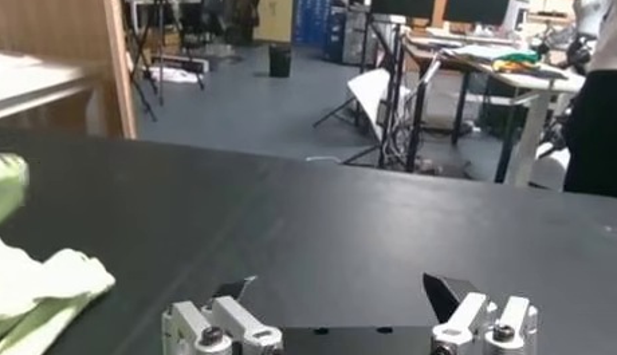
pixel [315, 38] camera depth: 707.9 cm
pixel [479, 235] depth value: 46.4 cm
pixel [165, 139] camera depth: 306.5 cm
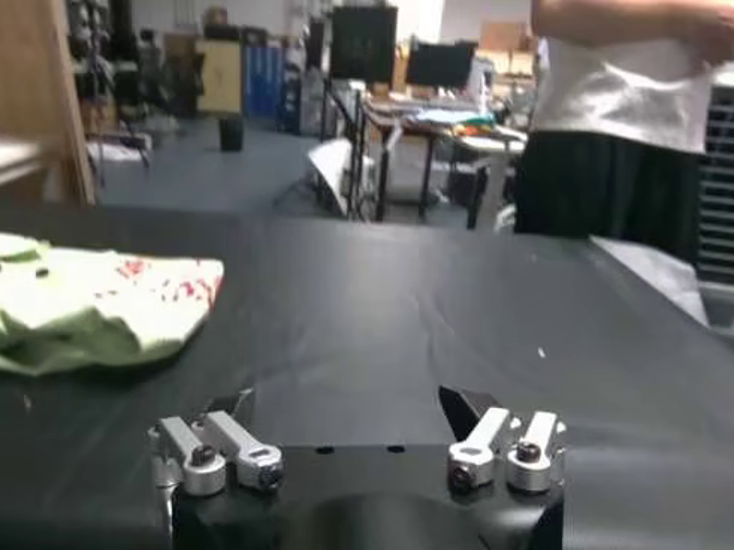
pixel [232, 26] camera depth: 658.2 cm
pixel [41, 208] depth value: 71.5 cm
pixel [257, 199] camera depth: 368.1 cm
